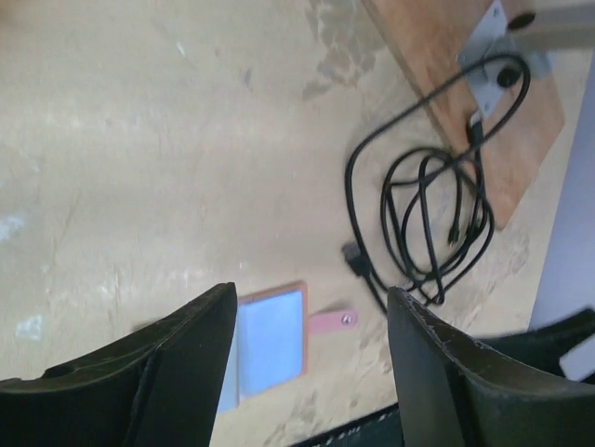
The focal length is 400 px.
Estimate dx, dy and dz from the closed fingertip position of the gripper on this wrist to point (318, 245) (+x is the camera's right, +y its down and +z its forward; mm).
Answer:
(16, -4, 248)

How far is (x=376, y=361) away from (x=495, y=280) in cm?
26.7

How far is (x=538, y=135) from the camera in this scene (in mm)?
572

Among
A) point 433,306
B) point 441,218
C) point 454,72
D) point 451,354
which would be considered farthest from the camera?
point 433,306

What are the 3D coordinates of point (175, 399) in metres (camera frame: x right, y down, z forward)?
(-0.027, 0.038, 0.089)

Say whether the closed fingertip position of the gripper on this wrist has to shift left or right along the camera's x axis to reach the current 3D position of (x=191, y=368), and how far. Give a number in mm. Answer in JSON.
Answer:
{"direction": "left", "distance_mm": 31}

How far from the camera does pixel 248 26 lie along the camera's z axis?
312 mm

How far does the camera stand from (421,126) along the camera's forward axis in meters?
0.44

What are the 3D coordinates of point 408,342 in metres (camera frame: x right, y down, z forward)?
(0.029, 0.031, 0.102)

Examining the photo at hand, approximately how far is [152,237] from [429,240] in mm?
296

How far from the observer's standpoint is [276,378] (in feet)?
1.30

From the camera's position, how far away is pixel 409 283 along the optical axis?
0.49 metres

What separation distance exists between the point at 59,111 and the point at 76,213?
0.214 feet

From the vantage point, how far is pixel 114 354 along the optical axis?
85mm

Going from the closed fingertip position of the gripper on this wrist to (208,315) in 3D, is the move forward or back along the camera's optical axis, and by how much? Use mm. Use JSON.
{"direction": "back", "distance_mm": 35}

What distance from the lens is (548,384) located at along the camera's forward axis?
5.9 centimetres

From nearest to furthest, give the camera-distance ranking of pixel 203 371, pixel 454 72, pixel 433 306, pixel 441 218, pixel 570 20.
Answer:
pixel 203 371 → pixel 570 20 → pixel 454 72 → pixel 441 218 → pixel 433 306

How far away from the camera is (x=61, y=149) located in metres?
0.27

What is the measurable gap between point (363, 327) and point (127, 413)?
41.8 centimetres

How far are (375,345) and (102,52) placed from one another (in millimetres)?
402

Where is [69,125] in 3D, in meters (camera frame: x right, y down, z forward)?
(-0.143, -0.062, 0.264)

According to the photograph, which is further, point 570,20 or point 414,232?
point 414,232

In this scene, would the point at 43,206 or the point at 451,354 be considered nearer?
the point at 451,354

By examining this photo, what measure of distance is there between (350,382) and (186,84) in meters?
0.37

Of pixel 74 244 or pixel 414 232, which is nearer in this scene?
pixel 74 244

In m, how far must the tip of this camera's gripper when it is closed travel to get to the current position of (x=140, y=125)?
0.20

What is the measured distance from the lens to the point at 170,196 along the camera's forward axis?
308mm
